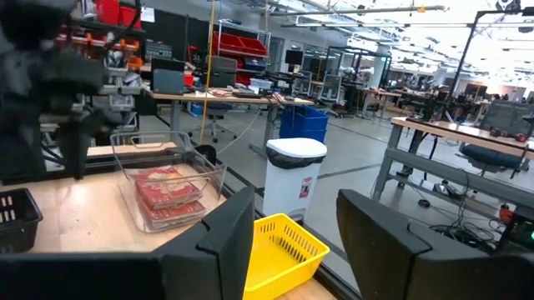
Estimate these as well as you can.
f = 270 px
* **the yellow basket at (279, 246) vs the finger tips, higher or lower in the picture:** lower
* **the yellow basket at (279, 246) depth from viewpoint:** 466 mm
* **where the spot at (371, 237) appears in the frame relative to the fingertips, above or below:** below
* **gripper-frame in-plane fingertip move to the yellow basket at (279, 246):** right: 9 mm, down: 262 mm
